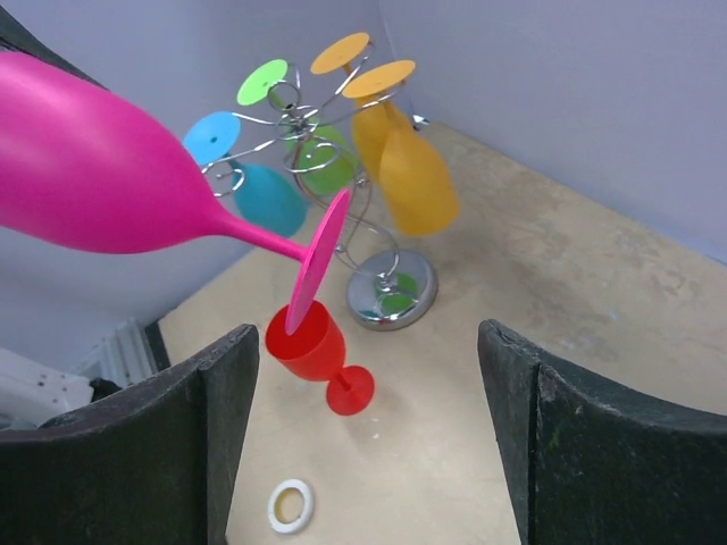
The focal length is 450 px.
Prompt: between the point at column 324, row 86 and the point at column 115, row 152 which is further from camera
Tell me briefly.
Response: The point at column 324, row 86, by depth.

Prompt: Is the point at column 667, row 366 more than 99 cm from where the picture was taken? Answer yes or no.
Response: No

Prompt: is the point at column 1, row 192 closer than 45 cm to the camera
Answer yes or no.
Response: Yes

Prompt: Work out how far the point at column 674, row 351 is from the point at column 651, row 127. Tell me briefly.
Response: Around 26.9 cm.

Prompt: is the point at column 651, row 127 closer than 100 cm to the camera
Answer yes or no.
Response: Yes

